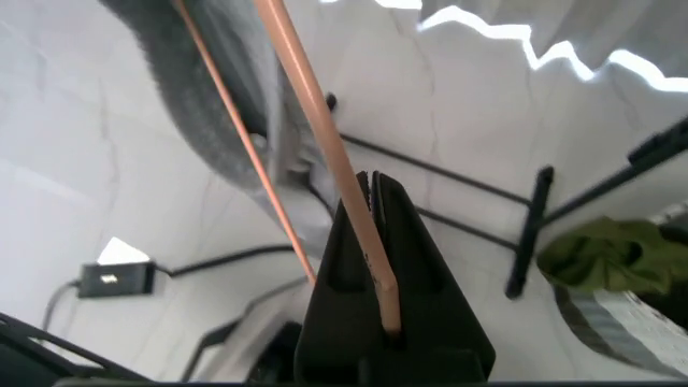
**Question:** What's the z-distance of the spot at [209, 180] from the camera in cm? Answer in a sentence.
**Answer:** Along the camera's viewing axis, the spot at [209, 180] is 117cm out.

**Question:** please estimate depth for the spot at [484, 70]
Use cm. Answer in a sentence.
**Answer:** The distance from the camera to the spot at [484, 70] is 119cm.

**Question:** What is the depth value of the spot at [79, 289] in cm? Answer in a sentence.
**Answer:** The spot at [79, 289] is at a depth of 105cm.

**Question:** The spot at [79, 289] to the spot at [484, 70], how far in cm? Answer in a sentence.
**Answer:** Measured point to point, the spot at [79, 289] and the spot at [484, 70] are 149cm apart.

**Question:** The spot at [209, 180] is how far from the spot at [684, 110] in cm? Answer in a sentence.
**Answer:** From the spot at [684, 110] to the spot at [209, 180] it is 154cm.

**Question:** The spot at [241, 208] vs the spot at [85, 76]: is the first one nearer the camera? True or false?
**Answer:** True

